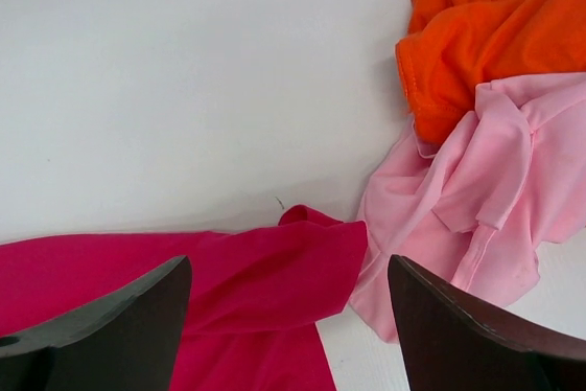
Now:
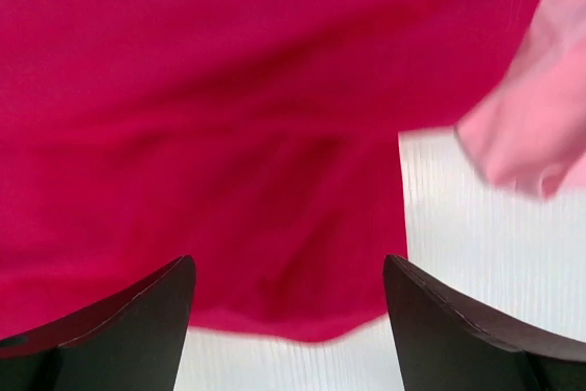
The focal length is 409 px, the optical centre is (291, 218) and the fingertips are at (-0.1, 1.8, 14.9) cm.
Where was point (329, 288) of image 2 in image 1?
out of view
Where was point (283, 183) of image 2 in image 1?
[238, 367]
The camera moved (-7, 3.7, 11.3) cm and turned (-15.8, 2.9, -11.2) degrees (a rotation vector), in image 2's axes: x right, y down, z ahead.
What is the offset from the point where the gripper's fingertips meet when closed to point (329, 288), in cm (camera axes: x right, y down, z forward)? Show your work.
In image 1: out of view, so can't triangulate
Depth by eye ≈ 24.7 cm
Right of the camera = (x - centre x) * depth / focal length = (329 - 291) * 24.7 / 409 = 2.3 cm
Down from the camera = (y - centre y) * depth / focal length = (288 - 218) * 24.7 / 409 = 4.2 cm
From the fingertips = (right, down, depth) - fingertips = (2.3, 4.2, 24.7) - (-0.1, 1.8, 14.9) = (2.4, 2.4, 9.8) cm
Between the fingers? no
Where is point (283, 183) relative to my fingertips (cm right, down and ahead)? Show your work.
In image 1: (238, 367)
Lens distortion: small
Corrected for the turn = (238, 367) rotated by (15.8, -2.9, 11.2) degrees = (204, 235)
Disparity in x = 204 - 283 = -79 px
Pixels from centre = 204 - 291 = -87 px
Depth = (focal length * move right - pixels from centre * move ahead) / disparity = (409 * (-7) - (-87) * 11.3) / (-79) = (-2863 - (-983.1)) / (-79) = -1879.9 / (-79) = 23.8 cm
Right of the camera = (x - centre x) * depth / focal length = (283 - 291) * 23.8 / 409 = -0.5 cm
Down from the camera = (y - centre y) * depth / focal length = (183 - 218) * 23.8 / 409 = -2.0 cm
From the fingertips = (right, down, depth) - fingertips = (-0.5, -2.0, 23.8) - (-0.1, 1.8, 14.9) = (-0.4, -3.8, 8.9) cm
Between the fingers? no
